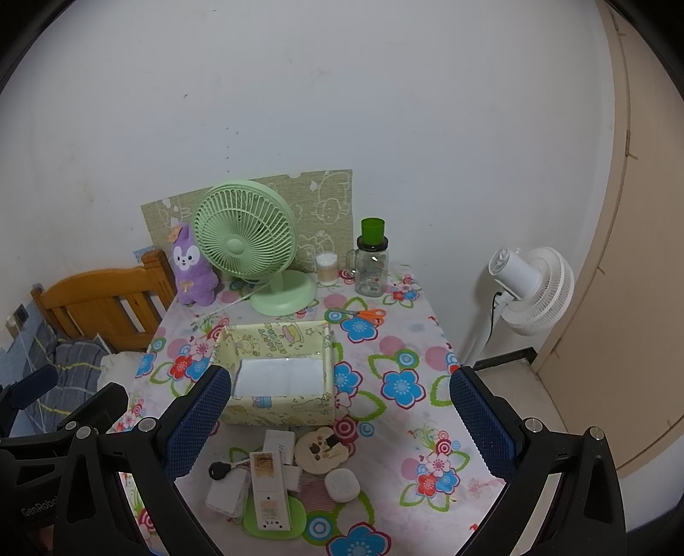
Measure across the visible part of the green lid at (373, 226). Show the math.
Actual span: about 6.2 cm
Opposite edges: (373, 217), (373, 245)
Apparent span = 245 - 217 = 28 px
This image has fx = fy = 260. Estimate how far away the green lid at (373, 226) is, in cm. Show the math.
Distance = focal length * actual span / apparent span = 260 * 6.2 / 28 = 57.6 cm
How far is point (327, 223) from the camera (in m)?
0.685
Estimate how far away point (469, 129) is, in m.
0.538
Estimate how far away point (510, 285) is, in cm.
65.3
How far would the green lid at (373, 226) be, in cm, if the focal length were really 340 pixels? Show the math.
Distance = focal length * actual span / apparent span = 340 * 6.2 / 28 = 75.3 cm
